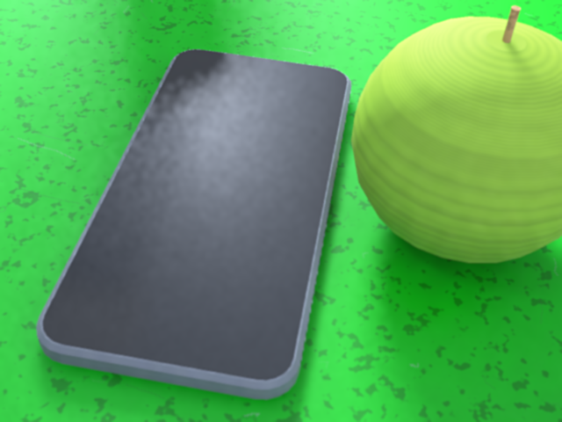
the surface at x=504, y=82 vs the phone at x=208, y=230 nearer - the surface at x=504, y=82
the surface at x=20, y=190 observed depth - 26 cm
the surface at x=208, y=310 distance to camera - 21 cm
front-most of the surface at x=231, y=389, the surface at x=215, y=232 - the surface at x=231, y=389
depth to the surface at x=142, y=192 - 25 cm
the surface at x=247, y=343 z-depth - 21 cm
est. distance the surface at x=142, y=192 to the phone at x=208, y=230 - 3 cm
